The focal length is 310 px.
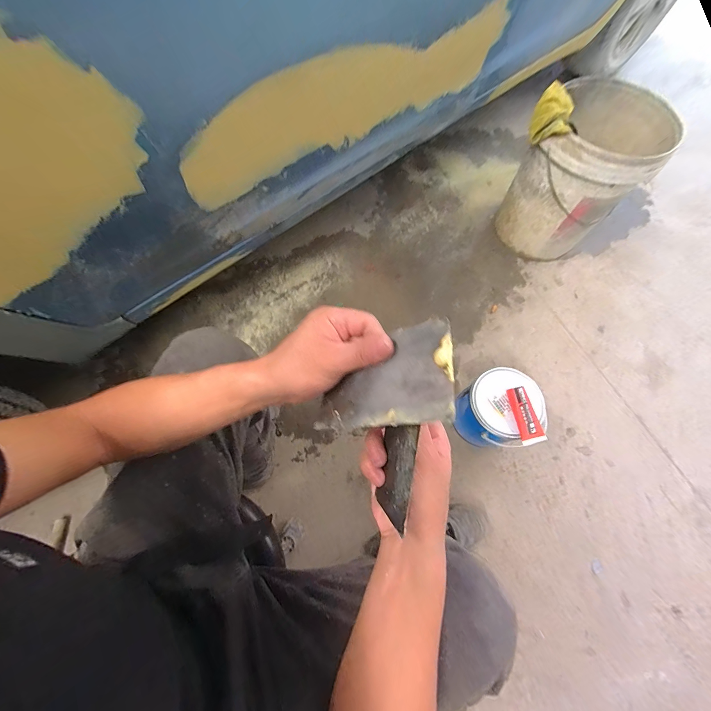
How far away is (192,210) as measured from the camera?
1.803 ft

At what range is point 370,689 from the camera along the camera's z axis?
0.761ft

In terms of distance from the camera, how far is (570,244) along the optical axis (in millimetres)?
972

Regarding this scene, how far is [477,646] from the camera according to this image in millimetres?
274

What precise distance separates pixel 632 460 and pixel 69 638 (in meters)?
1.091

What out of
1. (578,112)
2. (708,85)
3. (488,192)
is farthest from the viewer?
(708,85)

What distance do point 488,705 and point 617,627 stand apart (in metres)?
0.319

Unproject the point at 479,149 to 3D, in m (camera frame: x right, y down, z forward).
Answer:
(0.483, -0.798, 1.214)

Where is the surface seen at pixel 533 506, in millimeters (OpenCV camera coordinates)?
(430, 364, 756)

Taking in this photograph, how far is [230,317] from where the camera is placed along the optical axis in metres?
0.934

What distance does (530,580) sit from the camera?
0.697 meters

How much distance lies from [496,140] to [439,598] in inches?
59.09

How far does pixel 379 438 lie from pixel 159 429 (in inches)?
8.43

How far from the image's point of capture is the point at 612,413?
83.9 centimetres

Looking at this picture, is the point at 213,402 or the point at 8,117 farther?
the point at 8,117

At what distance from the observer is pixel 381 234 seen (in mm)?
1058

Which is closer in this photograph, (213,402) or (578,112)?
(213,402)

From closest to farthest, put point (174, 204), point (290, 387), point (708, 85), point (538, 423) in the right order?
point (290, 387) → point (174, 204) → point (538, 423) → point (708, 85)

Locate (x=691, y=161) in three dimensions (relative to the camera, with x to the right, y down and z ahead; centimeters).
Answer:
(126.4, -73.1, 117.7)

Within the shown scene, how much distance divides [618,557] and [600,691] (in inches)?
10.00

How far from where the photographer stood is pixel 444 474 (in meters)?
0.252

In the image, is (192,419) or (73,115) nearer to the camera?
(192,419)

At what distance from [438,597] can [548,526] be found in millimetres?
681
